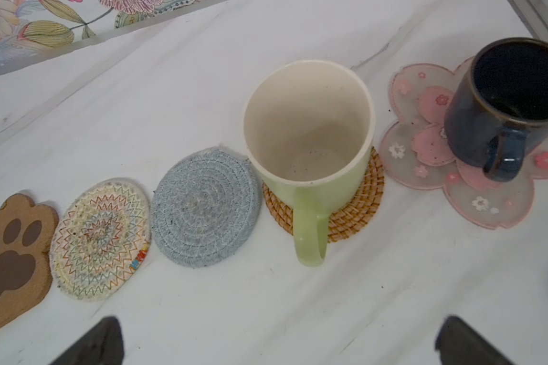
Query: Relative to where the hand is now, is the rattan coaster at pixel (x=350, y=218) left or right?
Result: right
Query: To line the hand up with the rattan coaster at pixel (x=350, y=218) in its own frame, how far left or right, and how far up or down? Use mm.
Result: 64 right / 79 down
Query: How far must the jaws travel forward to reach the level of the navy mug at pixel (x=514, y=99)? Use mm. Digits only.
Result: 170
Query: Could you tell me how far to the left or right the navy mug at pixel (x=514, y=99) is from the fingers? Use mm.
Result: 183 right
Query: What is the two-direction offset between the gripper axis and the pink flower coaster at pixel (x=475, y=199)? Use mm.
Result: 162 right / 60 down
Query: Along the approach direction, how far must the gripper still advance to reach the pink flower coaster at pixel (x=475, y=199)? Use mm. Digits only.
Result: 150
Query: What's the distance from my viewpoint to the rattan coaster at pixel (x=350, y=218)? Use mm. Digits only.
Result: 268
